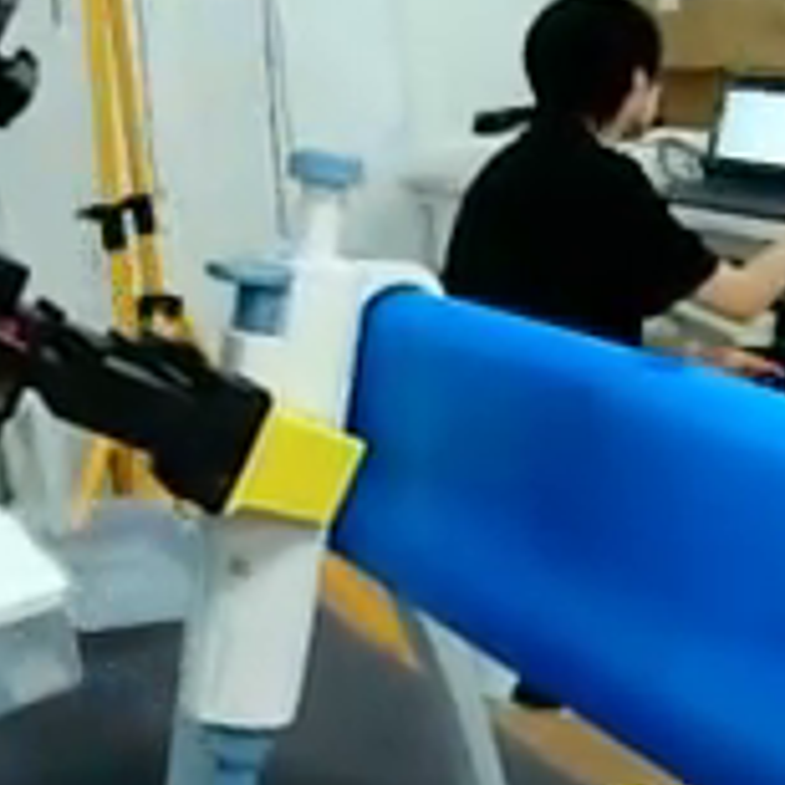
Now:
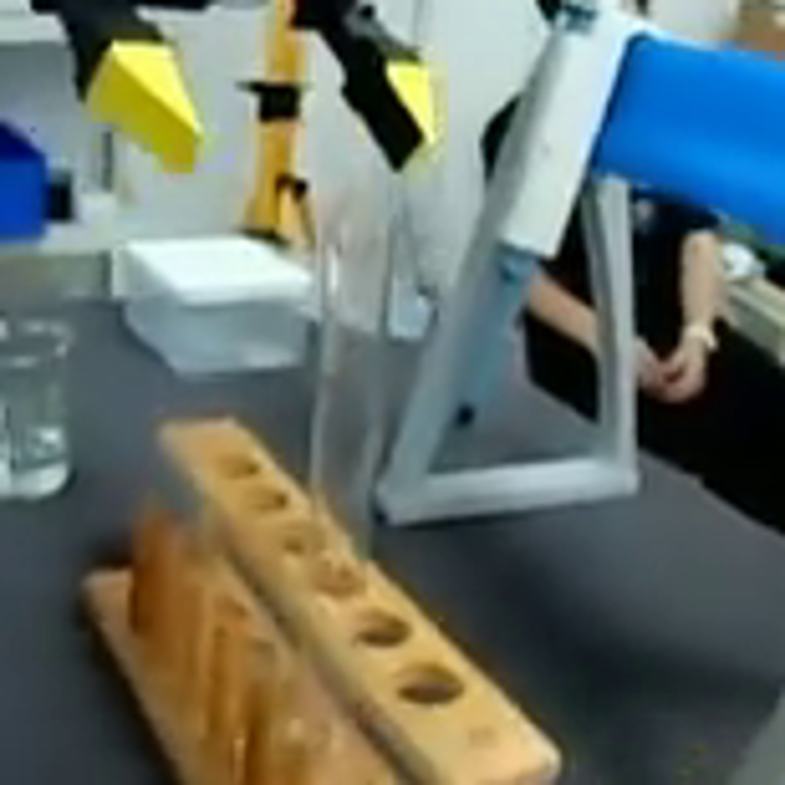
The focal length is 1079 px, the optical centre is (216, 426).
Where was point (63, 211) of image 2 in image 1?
out of view
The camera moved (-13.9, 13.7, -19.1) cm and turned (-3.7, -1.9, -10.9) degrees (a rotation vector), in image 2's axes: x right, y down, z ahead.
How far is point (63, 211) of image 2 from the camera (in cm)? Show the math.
Same point in image 1: out of view, so can't triangulate
Estimated depth: about 214.3 cm
